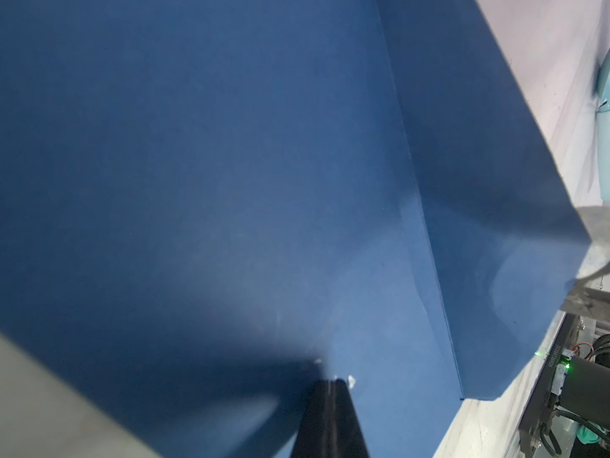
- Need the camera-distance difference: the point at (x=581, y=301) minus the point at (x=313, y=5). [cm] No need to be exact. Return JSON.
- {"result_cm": 4}
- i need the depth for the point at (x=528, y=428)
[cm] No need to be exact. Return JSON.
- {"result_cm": 29}
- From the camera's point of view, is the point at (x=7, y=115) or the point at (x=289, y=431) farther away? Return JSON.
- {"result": "point at (x=289, y=431)"}
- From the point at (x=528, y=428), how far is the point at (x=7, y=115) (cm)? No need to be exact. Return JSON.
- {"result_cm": 44}
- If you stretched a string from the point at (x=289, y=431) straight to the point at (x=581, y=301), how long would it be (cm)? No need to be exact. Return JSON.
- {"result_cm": 12}
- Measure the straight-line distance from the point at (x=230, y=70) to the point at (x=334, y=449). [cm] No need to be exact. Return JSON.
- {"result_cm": 8}
